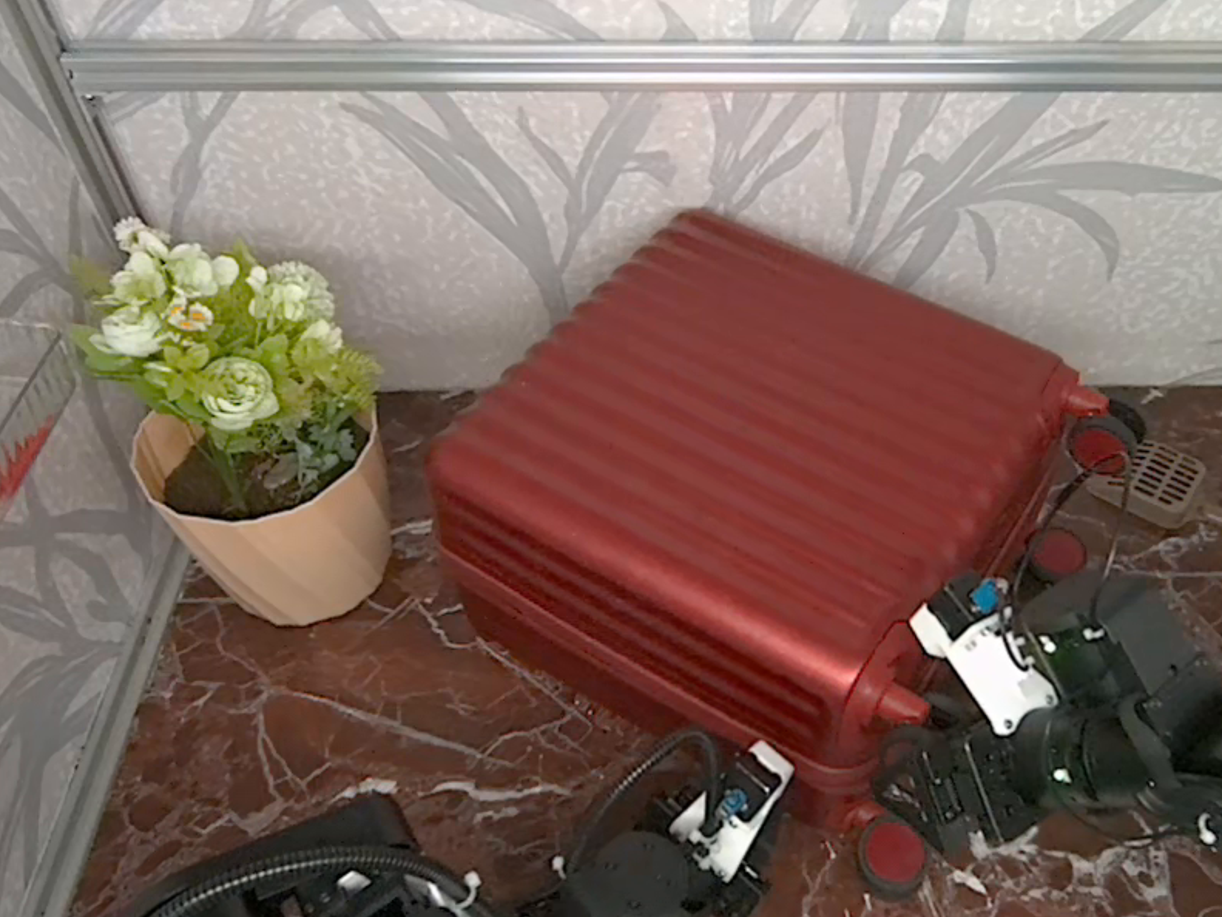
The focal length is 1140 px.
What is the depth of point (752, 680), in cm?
77.8
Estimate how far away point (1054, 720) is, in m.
0.635
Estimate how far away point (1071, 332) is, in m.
1.221
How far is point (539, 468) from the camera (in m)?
0.850
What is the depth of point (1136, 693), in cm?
56.2
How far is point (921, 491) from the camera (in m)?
0.835
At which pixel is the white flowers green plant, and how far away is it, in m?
(278, 394), 0.872 m
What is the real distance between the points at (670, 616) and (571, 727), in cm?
24.5
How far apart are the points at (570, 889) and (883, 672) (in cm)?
24.5
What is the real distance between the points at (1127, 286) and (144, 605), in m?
1.048
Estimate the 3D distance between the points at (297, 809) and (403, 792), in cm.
8.7
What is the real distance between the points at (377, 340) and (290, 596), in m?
0.346
